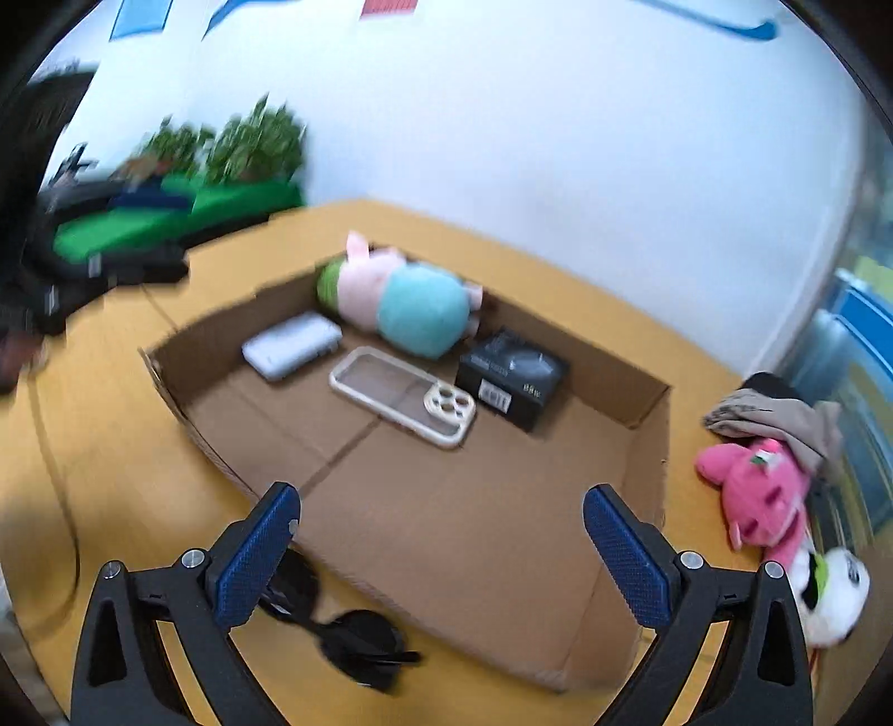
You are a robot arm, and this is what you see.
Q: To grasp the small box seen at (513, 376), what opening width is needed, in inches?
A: To grasp the small box seen at (513, 376), the gripper must open about 3.8 in.
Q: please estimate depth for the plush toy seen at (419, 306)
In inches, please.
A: In camera coordinates, the plush toy seen at (419, 306) has a depth of 14.0 in.
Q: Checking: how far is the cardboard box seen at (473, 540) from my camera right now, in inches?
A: From where the picture was taken, the cardboard box seen at (473, 540) is about 10.0 in away.
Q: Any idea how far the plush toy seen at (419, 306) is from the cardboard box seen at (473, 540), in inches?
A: The Euclidean distance from the plush toy seen at (419, 306) to the cardboard box seen at (473, 540) measures 9.3 in.
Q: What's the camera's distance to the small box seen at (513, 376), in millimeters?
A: The z-distance from the camera to the small box seen at (513, 376) is 347 mm.
